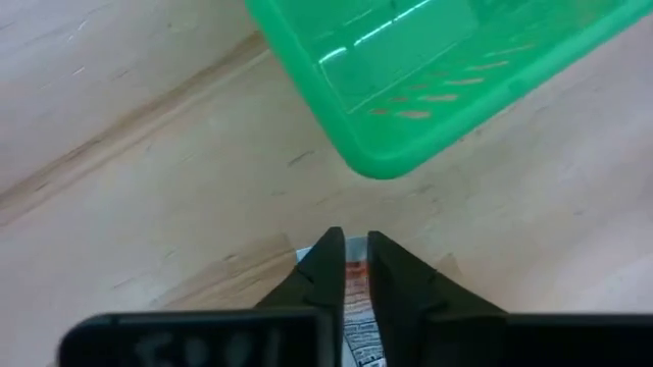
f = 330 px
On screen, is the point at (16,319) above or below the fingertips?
The point at (16,319) appears below the fingertips in the frame.
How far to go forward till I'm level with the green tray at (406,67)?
Approximately 2.7 cm.
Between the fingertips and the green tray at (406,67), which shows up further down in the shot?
In the shot, the fingertips appear further down.
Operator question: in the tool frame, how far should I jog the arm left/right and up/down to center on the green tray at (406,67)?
To line the gripper up with the green tray at (406,67) in its own frame, it should move 1.7 cm to the right and 5.5 cm up.
